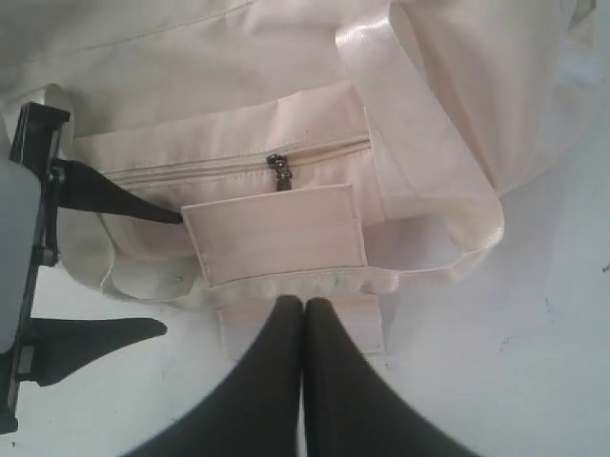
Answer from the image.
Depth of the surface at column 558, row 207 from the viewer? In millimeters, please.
305 millimeters
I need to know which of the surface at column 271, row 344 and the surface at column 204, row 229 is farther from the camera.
the surface at column 204, row 229
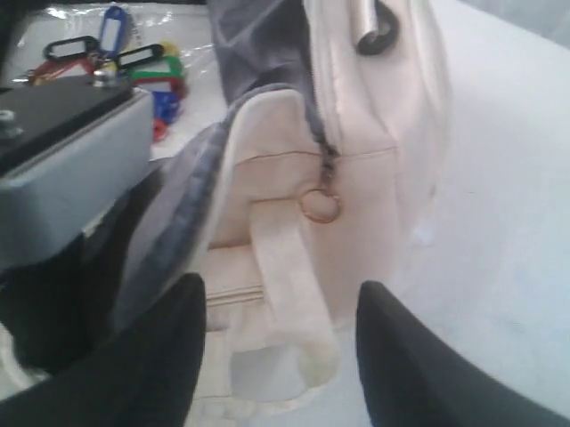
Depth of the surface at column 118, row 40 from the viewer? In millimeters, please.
405 millimeters
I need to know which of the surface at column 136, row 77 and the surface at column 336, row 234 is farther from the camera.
the surface at column 136, row 77
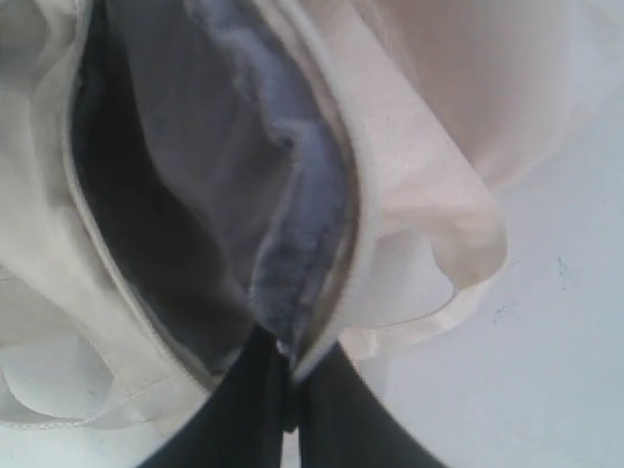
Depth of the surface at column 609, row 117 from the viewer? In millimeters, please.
265 millimeters
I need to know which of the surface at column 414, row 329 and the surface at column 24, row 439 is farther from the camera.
the surface at column 24, row 439
